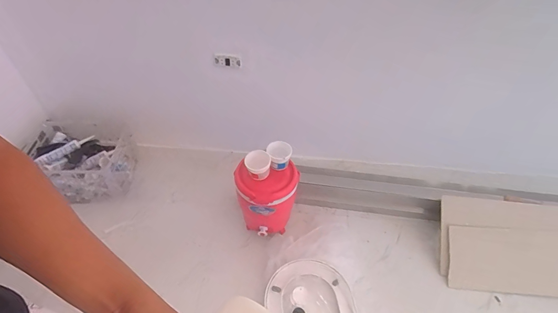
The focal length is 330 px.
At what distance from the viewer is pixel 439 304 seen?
4.024 ft

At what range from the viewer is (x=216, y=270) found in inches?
52.71

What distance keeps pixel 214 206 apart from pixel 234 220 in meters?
0.121

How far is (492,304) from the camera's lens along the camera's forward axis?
1.220 metres

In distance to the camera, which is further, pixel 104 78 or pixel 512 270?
pixel 104 78

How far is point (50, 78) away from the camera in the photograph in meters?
1.501

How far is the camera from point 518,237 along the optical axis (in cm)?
127.2

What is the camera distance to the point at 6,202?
35.3 cm

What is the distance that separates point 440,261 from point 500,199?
0.344 m

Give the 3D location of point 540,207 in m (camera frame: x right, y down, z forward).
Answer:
(1.008, 0.195, 1.284)

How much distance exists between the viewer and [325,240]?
1398mm

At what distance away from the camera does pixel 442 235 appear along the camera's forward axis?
1.319 metres

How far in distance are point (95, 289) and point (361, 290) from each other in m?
1.106

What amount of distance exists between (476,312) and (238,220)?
0.969 m

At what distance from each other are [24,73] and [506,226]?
2.091 m

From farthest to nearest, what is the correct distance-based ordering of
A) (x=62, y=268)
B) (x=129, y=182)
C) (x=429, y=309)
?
(x=129, y=182) → (x=429, y=309) → (x=62, y=268)

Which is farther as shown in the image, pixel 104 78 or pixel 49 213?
pixel 104 78

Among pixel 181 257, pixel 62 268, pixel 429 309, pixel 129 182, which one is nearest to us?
pixel 62 268

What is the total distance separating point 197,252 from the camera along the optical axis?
1387mm

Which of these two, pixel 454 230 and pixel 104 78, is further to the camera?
pixel 104 78

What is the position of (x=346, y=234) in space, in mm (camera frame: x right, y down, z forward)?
(289, 331, 1419)

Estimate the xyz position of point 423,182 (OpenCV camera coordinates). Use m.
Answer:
(0.692, 0.124, 1.600)

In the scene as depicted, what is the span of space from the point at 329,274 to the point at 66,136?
1.300m
